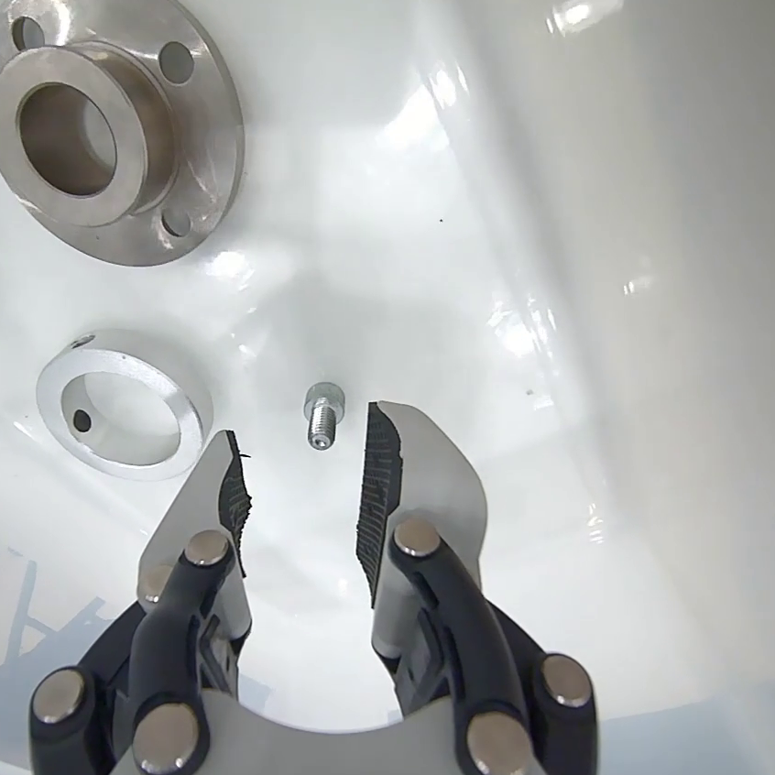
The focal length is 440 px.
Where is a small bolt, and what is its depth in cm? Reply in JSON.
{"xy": [319, 413], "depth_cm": 13.5}
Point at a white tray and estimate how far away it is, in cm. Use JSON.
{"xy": [689, 341], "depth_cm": 11.9}
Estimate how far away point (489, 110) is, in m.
0.089
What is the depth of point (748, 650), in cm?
23.2
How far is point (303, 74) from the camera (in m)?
0.088
